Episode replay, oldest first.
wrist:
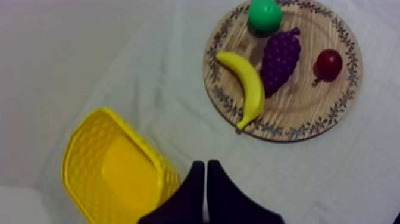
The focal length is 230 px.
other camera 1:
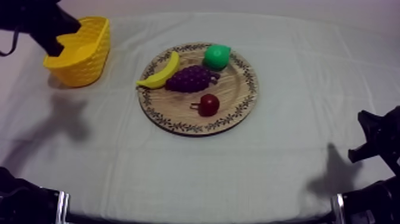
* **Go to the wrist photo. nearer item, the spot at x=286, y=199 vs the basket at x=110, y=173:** the spot at x=286, y=199
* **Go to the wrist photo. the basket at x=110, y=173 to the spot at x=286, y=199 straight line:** 373 millimeters
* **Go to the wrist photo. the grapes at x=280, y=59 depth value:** 381 millimeters
